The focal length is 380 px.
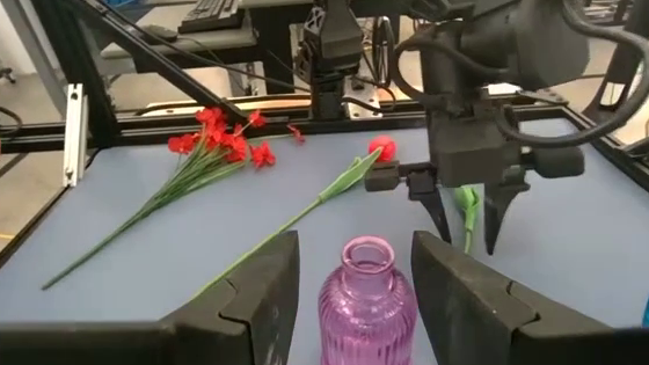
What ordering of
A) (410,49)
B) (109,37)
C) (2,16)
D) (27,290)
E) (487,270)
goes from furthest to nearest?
(2,16)
(109,37)
(27,290)
(410,49)
(487,270)

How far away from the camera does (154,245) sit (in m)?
0.404

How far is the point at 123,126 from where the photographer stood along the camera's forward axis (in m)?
0.625

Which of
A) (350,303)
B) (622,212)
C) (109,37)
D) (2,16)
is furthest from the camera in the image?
(2,16)

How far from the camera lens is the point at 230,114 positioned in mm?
569

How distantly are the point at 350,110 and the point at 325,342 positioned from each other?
0.441 m

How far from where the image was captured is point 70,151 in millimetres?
522

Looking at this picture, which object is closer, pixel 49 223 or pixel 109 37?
pixel 49 223

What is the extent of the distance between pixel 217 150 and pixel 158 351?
1.641 ft

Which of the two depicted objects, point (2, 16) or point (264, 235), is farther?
point (2, 16)

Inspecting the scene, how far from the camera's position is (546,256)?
0.364 metres

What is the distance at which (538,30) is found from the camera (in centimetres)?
23.8

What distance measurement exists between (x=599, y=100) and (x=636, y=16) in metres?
0.476

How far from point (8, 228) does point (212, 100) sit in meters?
1.730

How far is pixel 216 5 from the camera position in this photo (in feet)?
3.480

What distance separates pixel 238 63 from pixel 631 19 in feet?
7.488

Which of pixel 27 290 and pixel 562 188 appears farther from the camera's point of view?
pixel 562 188

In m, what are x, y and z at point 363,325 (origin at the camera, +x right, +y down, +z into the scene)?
(0.022, 0.080, 0.208)

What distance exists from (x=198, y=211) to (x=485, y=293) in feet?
1.377

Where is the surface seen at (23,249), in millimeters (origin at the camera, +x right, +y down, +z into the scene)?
(-334, 75, 406)

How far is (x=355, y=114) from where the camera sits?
1.995ft

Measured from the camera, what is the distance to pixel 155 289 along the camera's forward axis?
0.354 m

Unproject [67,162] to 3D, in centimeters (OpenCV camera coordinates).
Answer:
(-36.2, -2.8, 51.8)
